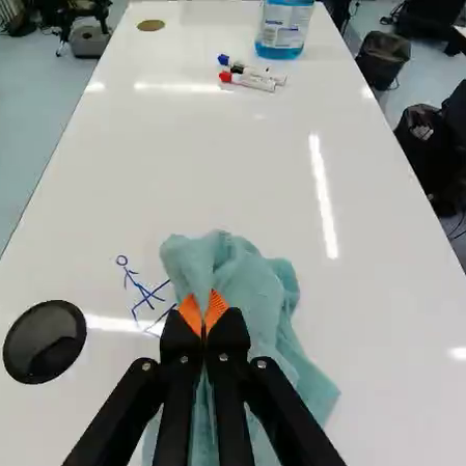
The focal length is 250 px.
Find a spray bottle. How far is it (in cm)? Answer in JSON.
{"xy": [284, 30], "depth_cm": 51.7}
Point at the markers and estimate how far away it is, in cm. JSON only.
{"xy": [259, 79], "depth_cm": 50.2}
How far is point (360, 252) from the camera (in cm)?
32.4
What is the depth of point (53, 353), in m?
0.265
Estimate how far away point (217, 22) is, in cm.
67.3
